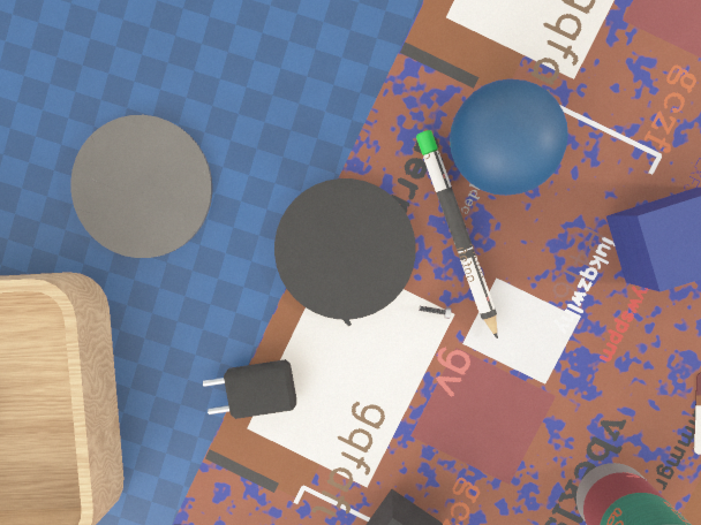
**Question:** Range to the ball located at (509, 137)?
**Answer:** 0.332 m.

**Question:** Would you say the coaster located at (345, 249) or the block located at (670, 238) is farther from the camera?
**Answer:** The coaster.

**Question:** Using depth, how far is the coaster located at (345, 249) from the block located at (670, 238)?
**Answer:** 0.190 m.

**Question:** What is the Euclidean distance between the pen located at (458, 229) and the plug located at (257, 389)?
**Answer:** 0.164 m.

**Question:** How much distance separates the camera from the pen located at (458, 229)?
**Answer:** 0.392 m.

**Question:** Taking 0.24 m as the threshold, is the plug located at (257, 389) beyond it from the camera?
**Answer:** Yep.

